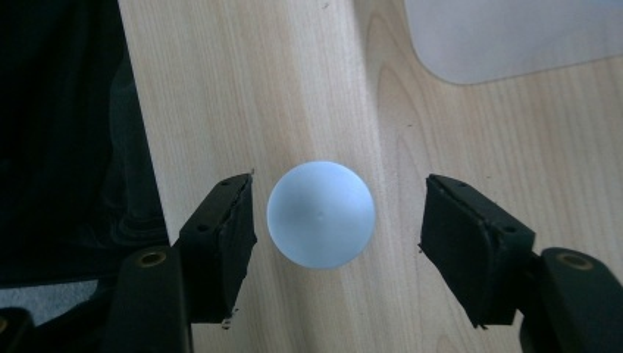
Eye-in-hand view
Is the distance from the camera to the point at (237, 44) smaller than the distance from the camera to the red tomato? Not visible
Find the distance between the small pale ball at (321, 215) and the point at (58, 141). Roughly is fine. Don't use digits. Twenty-three centimetres
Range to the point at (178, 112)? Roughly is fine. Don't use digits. Seventeen centimetres
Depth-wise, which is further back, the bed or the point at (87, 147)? Not in the image
